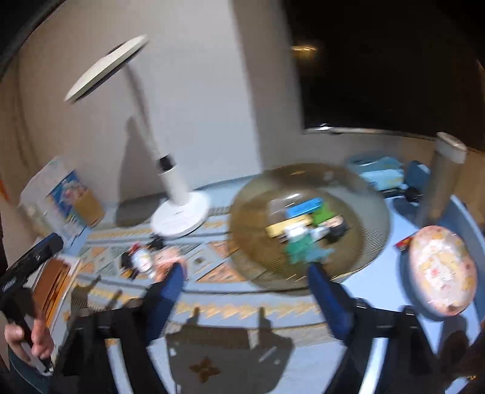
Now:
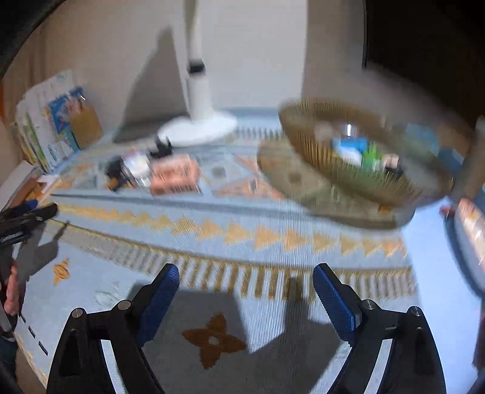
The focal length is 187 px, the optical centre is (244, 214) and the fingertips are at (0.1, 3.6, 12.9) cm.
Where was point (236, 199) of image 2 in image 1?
[212, 284]
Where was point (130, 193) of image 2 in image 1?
[140, 281]
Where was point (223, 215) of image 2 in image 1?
[204, 297]
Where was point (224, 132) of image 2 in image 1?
[200, 216]
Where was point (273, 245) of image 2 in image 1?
[237, 315]
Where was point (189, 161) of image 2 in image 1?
[177, 254]
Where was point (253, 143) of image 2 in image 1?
[221, 229]
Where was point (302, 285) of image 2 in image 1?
[249, 338]
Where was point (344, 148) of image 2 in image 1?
[295, 216]
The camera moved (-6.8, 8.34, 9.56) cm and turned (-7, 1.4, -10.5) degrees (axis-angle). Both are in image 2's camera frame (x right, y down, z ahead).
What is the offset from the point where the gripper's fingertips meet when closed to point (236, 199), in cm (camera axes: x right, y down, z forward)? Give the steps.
In image 1: (212, 284)
Lens distortion: too large to triangulate
Estimated depth ≈ 20.3 cm
Right of the camera = (x - centre x) * depth / focal length = (236 - 244) * 20.3 / 187 = -0.9 cm
Down from the camera = (y - centre y) * depth / focal length = (199 - 214) * 20.3 / 187 = -1.6 cm
Offset = (right, down, depth) - fingertips = (-0.9, -1.6, 20.3) - (0.1, 3.6, 12.9) = (-1.0, -5.2, 7.4) cm
Is that point where the fingertips would close? no
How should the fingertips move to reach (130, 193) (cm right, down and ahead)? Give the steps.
In image 1: (140, 281)
Lens distortion: too large to triangulate
Estimated depth ≈ 21.9 cm
Right of the camera ≈ -15.5 cm
Down from the camera ≈ -2.8 cm
Offset = (right, down, depth) - fingertips = (-15.5, -2.8, 21.9) - (0.1, 3.6, 12.9) = (-15.6, -6.4, 9.0) cm
Is that point where the fingertips would close? no
